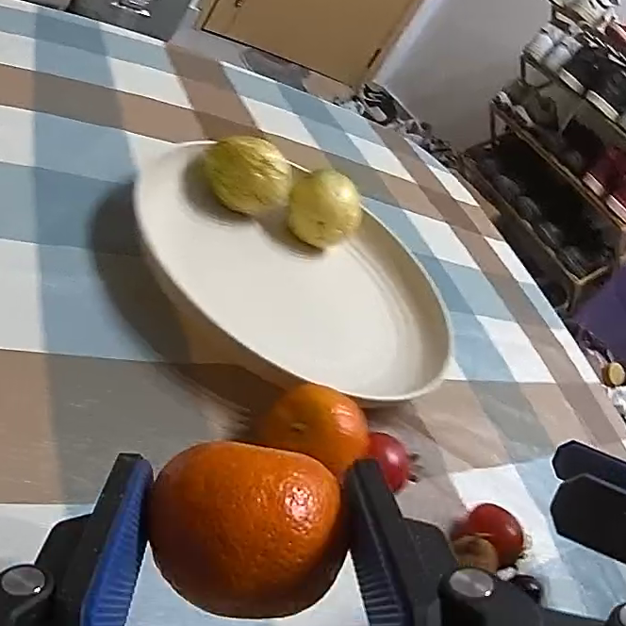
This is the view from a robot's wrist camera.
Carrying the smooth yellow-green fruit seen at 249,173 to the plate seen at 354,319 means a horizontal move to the right in the frame.
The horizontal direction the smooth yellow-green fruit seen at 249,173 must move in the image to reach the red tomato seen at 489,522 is right.
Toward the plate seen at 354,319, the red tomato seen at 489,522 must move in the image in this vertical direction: up.
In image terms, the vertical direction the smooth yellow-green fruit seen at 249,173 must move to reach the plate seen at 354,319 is down.
